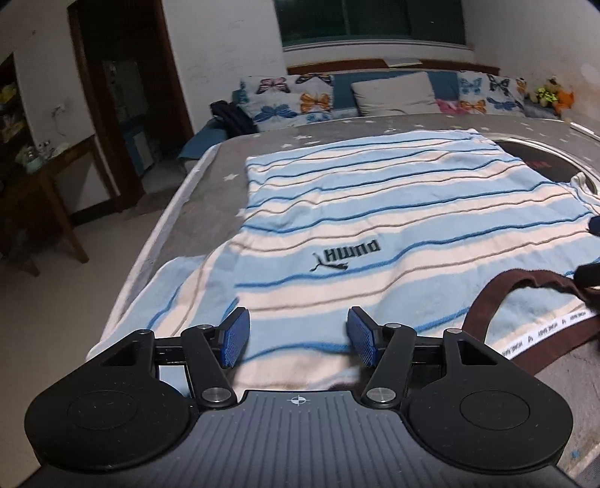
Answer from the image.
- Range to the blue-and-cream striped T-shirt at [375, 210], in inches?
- approximately 10.1in
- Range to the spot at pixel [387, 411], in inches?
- approximately 2.2in
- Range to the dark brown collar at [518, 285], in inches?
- approximately 6.1in
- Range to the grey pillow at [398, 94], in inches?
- approximately 63.4in
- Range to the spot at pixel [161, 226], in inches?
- approximately 12.8in
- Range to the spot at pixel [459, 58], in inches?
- approximately 81.1in
